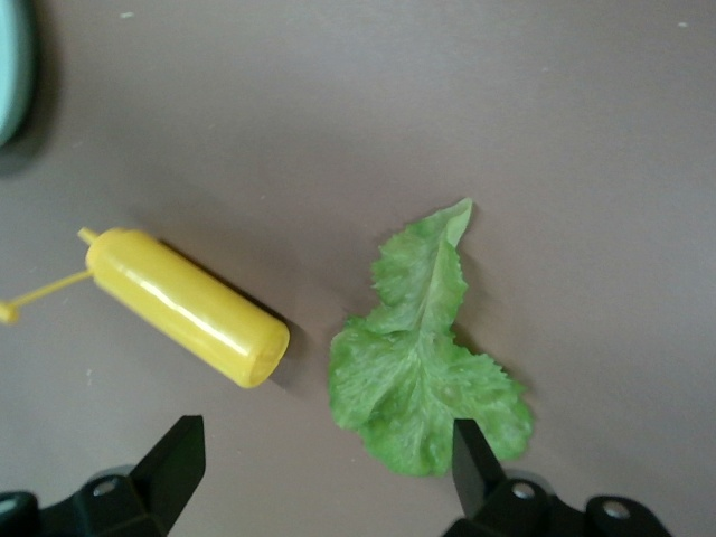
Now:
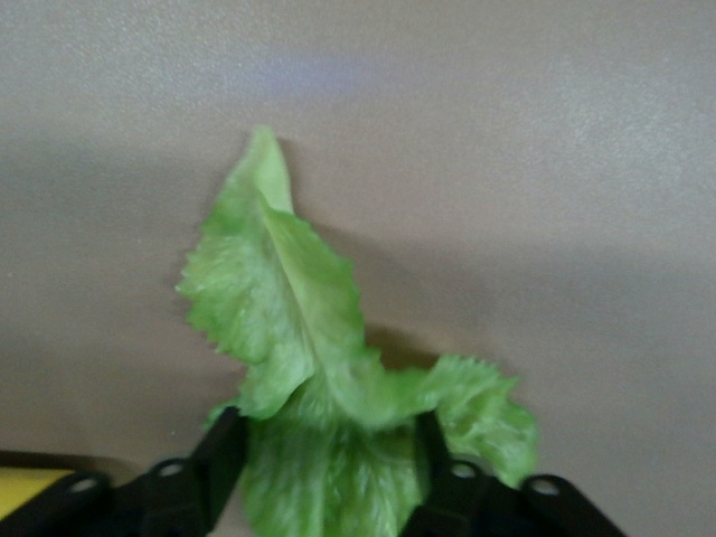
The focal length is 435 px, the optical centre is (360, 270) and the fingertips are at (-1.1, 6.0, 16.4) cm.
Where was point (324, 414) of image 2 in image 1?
[407, 352]
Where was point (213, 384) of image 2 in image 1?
[353, 301]
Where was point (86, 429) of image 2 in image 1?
[297, 304]
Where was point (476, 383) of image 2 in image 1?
[495, 381]
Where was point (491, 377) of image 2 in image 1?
[506, 384]
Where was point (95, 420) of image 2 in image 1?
[302, 302]
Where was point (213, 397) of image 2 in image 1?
[349, 309]
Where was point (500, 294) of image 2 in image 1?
[544, 338]
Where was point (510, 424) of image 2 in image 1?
[514, 413]
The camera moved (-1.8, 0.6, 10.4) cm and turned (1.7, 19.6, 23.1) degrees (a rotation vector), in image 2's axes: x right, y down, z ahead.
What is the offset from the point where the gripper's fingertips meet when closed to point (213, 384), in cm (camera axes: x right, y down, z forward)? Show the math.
Same point in image 1: (353, 301)
Lens distortion: small
Corrected for the turn = (353, 301) rotated by (-1.7, -19.6, -23.1) degrees = (218, 347)
Shift in y = 347 - 384 = -37 px
Pixels from centre = 347 - 270 = 77 px
Depth = (focal length · move down - pixels from centre · move ahead) / shift = (435 · 0.6 - 77 · 10.4) / (-37) = (261 - 800.8) / (-37) = -539.8 / (-37) = 14.6 cm
Right of the camera = (x - centre x) · depth / focal length = (213 - 360) · 14.6 / 435 = -4.9 cm
Down from the camera = (y - centre y) · depth / focal length = (384 - 270) · 14.6 / 435 = 3.8 cm
From the fingertips = (right, down, depth) - fingertips = (-4.9, 3.8, 14.6) - (-1.1, 6.0, 16.4) = (-3.8, -2.2, -1.8) cm
Would closing now pinch that exact spot? no
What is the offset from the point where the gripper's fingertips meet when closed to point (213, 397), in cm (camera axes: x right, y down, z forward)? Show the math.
Same point in image 1: (349, 309)
Lens distortion: small
Corrected for the turn = (349, 309) rotated by (-1.7, -19.6, -23.1) degrees = (217, 357)
Shift in y = 357 - 397 = -40 px
Pixels from centre = 357 - 270 = 87 px
Depth = (focal length · move down - pixels from centre · move ahead) / shift = (435 · 0.6 - 87 · 10.4) / (-40) = (261 - 904.8) / (-40) = -643.8 / (-40) = 16.1 cm
Right of the camera = (x - centre x) · depth / focal length = (213 - 360) · 16.1 / 435 = -5.4 cm
Down from the camera = (y - centre y) · depth / focal length = (397 - 270) · 16.1 / 435 = 4.7 cm
From the fingertips = (right, down, depth) - fingertips = (-5.4, 4.7, 16.1) - (-1.1, 6.0, 16.4) = (-4.3, -1.3, -0.3) cm
Would closing now pinch that exact spot? maybe
